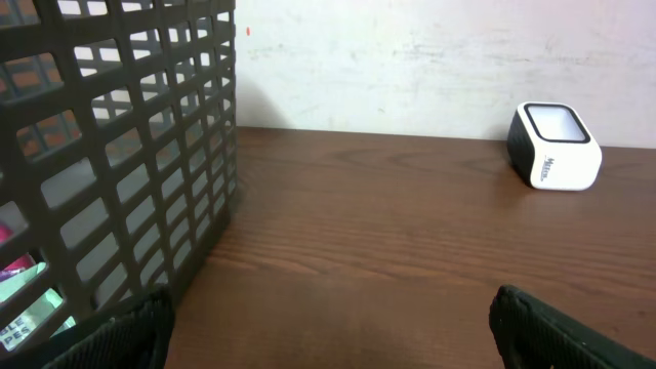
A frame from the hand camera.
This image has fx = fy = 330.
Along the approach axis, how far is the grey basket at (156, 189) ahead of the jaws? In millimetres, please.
118
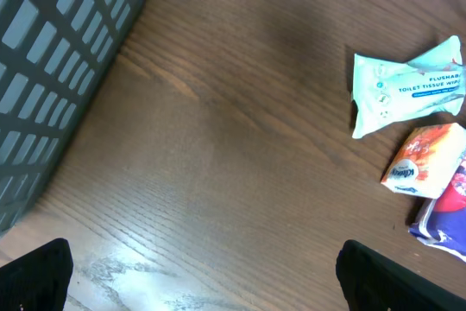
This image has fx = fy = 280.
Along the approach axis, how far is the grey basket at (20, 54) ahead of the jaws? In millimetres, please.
102
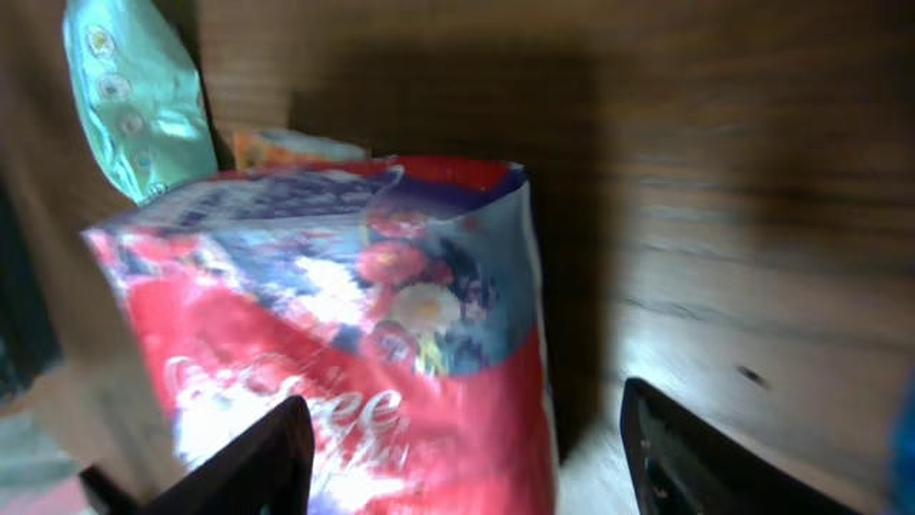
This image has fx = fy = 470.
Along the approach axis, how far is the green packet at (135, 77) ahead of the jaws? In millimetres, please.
144
